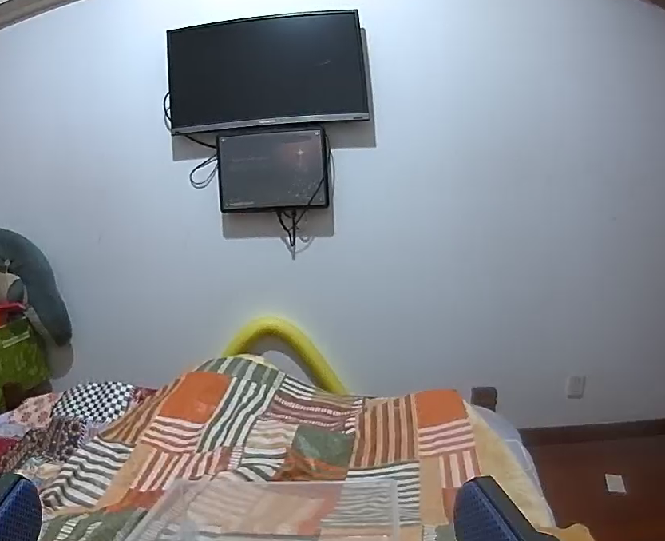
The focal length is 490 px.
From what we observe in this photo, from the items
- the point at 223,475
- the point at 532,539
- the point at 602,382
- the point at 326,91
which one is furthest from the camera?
the point at 602,382

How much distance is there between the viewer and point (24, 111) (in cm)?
181.1

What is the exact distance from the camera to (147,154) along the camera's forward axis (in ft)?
5.99

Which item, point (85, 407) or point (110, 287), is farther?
point (110, 287)

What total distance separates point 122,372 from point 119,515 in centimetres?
152.2

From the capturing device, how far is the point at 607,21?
67.44 inches

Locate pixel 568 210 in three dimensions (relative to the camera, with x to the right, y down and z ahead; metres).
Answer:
(0.946, -0.264, 1.808)

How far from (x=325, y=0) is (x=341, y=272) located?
3.559ft

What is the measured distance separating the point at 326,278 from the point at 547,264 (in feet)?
2.90

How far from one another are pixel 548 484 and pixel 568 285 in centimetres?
77.0

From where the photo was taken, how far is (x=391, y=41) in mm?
1760

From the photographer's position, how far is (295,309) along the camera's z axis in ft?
6.16

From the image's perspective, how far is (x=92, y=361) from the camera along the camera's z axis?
6.282 feet

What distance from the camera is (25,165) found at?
183.2 cm

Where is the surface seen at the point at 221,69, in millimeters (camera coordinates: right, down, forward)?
(-384, -765, 1718)

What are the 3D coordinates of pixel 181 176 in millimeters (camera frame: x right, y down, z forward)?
(-572, -378, 1835)

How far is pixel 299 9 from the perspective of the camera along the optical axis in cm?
175.2

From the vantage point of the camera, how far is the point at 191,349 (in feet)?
6.25

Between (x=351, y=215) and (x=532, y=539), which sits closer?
(x=532, y=539)

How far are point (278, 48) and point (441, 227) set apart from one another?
893mm

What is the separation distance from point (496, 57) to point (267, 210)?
1101 mm

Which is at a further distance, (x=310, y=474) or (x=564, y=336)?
(x=564, y=336)

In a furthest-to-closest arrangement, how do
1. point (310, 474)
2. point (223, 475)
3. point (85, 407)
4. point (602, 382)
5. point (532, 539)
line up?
point (602, 382), point (85, 407), point (310, 474), point (223, 475), point (532, 539)
